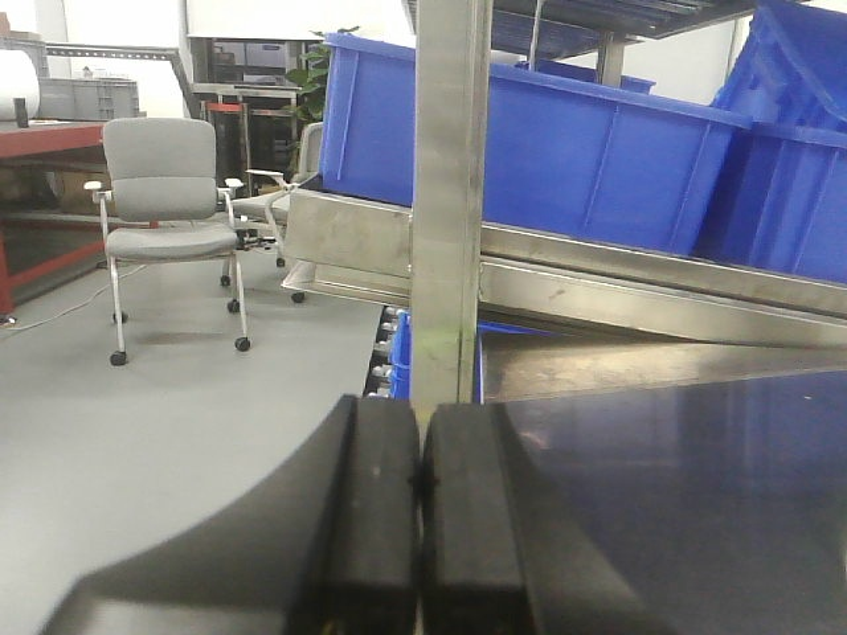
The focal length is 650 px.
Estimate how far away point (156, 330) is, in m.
3.02
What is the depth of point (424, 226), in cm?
59.5
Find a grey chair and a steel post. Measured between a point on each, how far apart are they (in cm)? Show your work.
Grey chair: at (166, 212), depth ≈ 277.4 cm
Steel post: at (455, 199), depth ≈ 58.5 cm
Gap in the image plane ≈ 109.6 cm
Depth gap = 277.4 - 58.5 = 218.9 cm
Distance = sqrt(gap in the image plane^2 + depth gap^2) = sqrt(109.6^2 + 218.9^2) = 244.8 cm
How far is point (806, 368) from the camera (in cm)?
57.8
